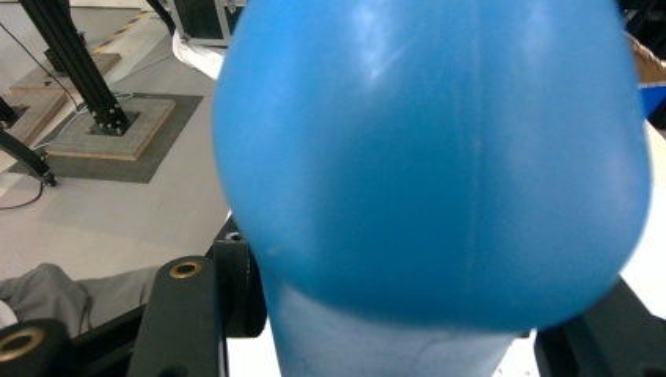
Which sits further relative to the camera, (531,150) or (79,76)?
(79,76)

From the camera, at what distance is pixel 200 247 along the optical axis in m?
1.14

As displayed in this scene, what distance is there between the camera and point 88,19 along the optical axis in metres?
2.46

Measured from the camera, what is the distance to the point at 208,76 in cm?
187.9

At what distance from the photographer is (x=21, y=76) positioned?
1.87 metres

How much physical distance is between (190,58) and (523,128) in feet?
7.09

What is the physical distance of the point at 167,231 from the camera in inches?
46.75

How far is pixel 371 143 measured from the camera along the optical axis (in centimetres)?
4.7

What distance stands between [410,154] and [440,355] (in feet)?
0.14

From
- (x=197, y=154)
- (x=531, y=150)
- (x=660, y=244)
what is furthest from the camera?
(x=197, y=154)

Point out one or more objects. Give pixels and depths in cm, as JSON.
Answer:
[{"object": "bottle", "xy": [431, 157], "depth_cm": 4.7}]

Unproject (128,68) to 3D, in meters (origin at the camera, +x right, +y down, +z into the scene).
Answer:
(-1.183, -0.693, 1.961)

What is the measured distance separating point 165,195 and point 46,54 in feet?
4.02

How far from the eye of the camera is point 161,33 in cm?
226.0

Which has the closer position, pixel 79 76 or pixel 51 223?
pixel 51 223

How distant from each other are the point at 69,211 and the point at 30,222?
131 millimetres

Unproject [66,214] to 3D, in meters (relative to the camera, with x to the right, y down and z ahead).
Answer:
(-0.980, 0.097, 1.249)

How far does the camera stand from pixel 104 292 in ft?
1.41
